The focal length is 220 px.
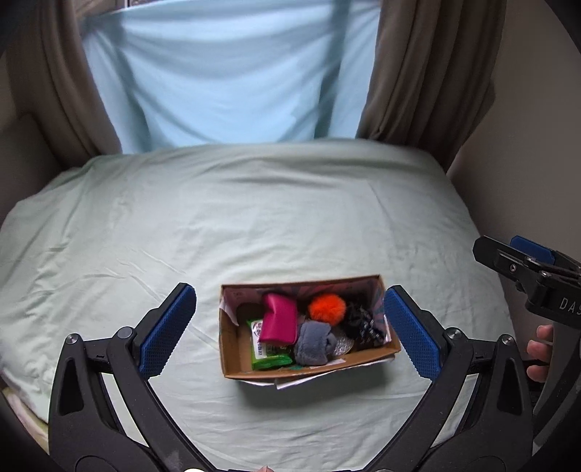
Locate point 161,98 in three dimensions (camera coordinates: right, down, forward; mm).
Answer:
(-528, -521, 692)

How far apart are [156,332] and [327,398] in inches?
15.90

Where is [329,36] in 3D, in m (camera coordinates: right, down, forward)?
(0.143, -0.699, 0.590)

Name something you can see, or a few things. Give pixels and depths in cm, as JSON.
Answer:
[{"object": "cardboard box", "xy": [232, 348], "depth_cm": 34.8}, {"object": "bed", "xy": [182, 225], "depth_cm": 54.5}, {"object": "pink pouch", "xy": [279, 324], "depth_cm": 35.3}]

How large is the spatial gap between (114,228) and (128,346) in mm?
648

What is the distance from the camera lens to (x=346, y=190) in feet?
2.186

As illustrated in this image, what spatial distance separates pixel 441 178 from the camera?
75.8cm

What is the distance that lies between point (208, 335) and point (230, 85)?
2.712ft

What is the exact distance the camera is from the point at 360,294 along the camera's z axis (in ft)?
1.471

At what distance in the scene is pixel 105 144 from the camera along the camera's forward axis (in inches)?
26.97

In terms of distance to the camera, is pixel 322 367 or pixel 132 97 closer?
pixel 322 367

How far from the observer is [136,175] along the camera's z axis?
649 millimetres

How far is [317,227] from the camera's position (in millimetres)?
578

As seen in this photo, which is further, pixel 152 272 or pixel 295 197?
pixel 295 197

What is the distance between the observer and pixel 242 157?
2.257ft

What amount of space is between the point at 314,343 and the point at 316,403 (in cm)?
14.5

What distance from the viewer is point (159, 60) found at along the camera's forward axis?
0.562m
